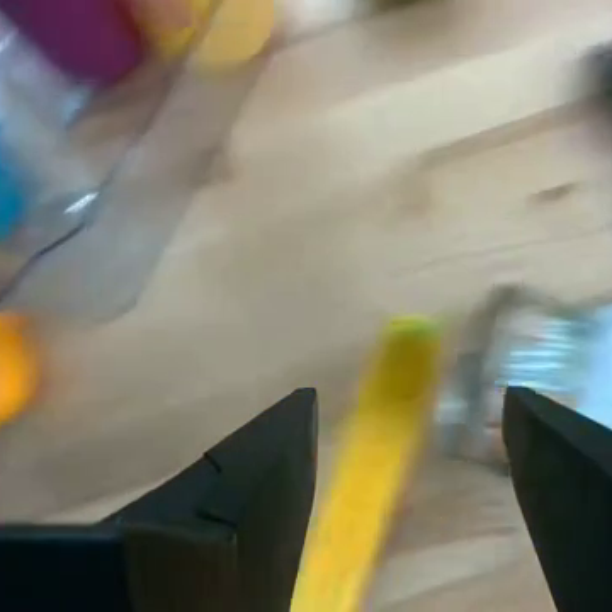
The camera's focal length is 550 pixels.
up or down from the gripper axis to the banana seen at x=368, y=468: down
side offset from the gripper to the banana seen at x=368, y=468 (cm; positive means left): 0.8
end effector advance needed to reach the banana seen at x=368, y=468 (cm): 13.0
